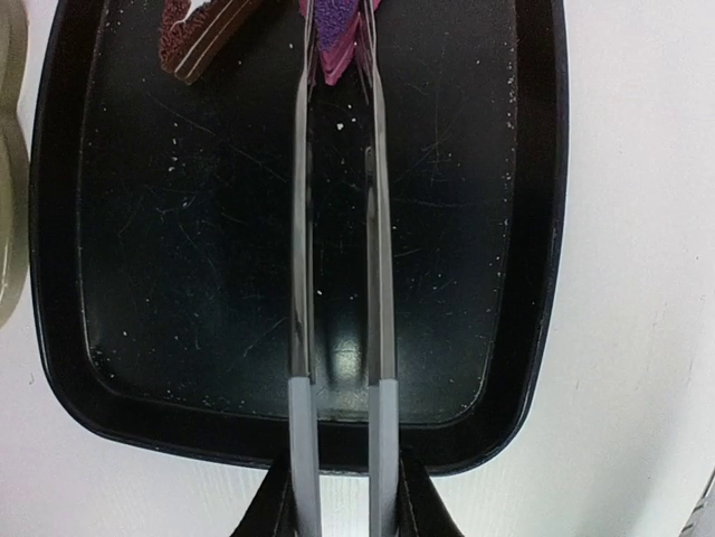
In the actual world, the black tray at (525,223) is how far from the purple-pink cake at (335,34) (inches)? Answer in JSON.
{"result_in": 4.5}
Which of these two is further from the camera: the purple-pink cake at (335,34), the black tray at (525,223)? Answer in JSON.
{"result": "black tray"}
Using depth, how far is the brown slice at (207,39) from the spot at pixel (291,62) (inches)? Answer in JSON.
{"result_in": 1.5}
